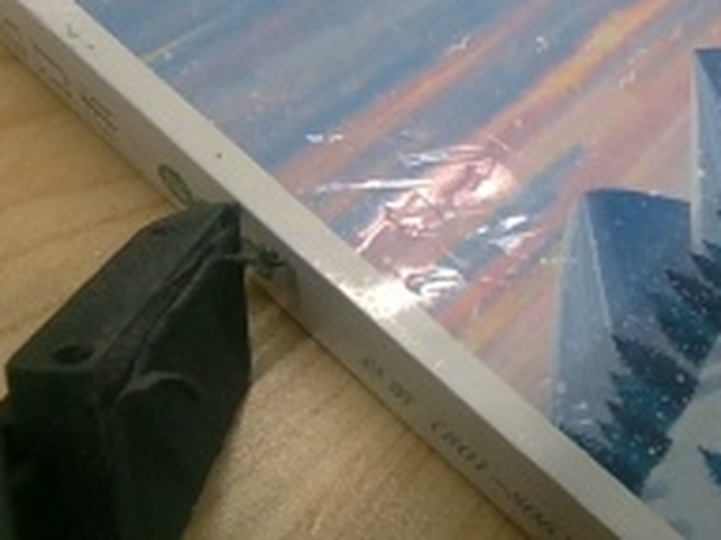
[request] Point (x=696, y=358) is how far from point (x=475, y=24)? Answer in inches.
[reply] 2.3 inches.
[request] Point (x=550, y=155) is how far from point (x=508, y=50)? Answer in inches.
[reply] 0.7 inches.
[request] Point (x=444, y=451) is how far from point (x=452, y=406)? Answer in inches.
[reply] 0.4 inches.
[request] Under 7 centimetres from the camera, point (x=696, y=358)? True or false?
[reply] False.
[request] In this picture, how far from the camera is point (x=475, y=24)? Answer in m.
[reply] 0.121 metres.
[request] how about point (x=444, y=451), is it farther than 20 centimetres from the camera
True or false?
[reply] False.
